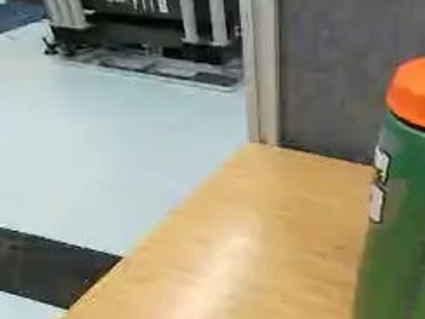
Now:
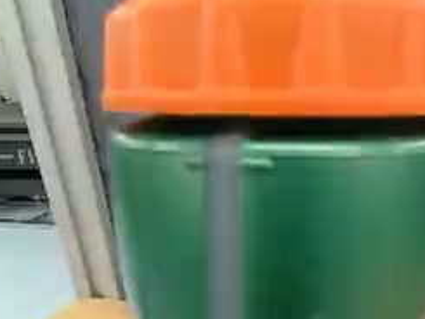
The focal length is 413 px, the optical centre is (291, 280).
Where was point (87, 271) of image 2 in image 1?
[258, 123]
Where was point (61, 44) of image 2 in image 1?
out of view
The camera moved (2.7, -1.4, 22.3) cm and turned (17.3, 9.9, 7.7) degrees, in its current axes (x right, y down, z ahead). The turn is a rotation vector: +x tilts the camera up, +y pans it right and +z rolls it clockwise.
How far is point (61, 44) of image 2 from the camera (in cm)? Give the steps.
Same point in image 1: out of view, so can't triangulate
Estimated depth ≈ 31.8 cm
